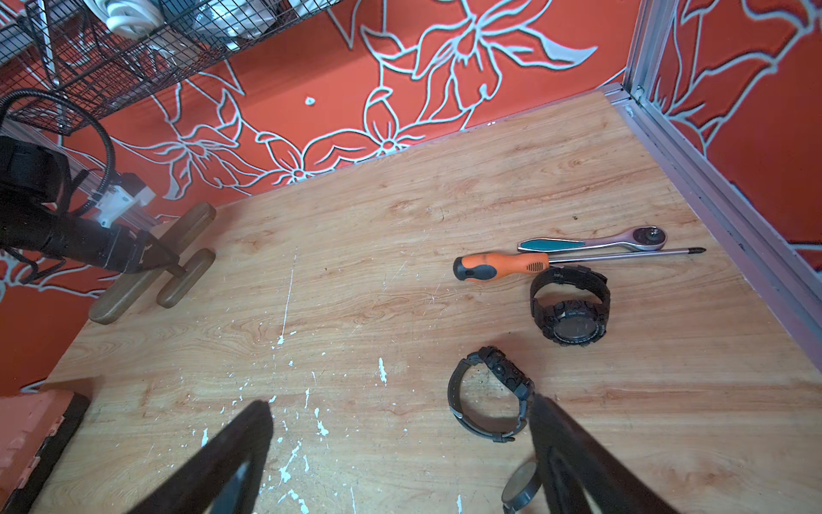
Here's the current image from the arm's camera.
* **the black watch seen at (x=506, y=371) lateral offset from jaws (centimetres):** 9.1 right
* **hand lateral shift for the ratchet wrench seen at (x=622, y=238) (centimetres):** 25.4 right
* **lateral correction for the orange-handled screwdriver seen at (x=497, y=267):** right
* **the black watch seen at (x=506, y=371) forward separation from fingertips along the tool axis (centimetres):** 12.2
